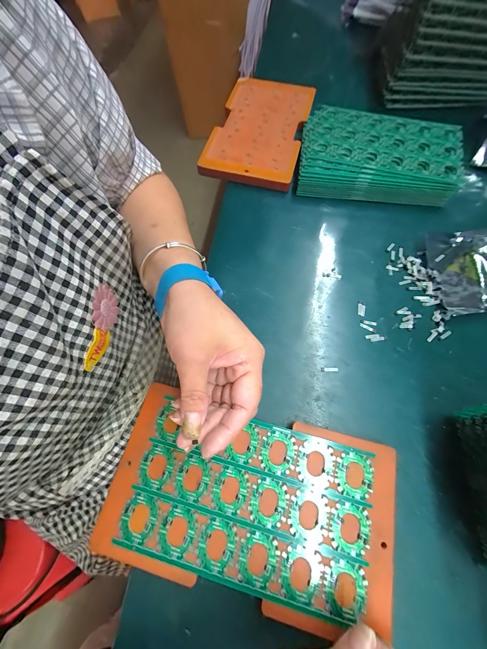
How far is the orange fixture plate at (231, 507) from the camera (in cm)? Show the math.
Edge pixels: (121, 457), (394, 558)
True size ~ 24.8 cm
Size in pixels = sqrt((394 - 121)**2 + (558 - 457)**2) = 291 px
Focal length ~ 250 px
Depth = focal length * true size / size in pixels = 250 * 24.8 / 291 = 21.3 cm
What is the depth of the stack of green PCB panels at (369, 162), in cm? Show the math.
Edge pixels: (300, 149), (463, 166)
True size ~ 23.9 cm
Size in pixels = sqrt((463 - 300)**2 + (166 - 149)**2) = 164 px
Depth = focal length * true size / size in pixels = 250 * 23.9 / 164 = 36.4 cm
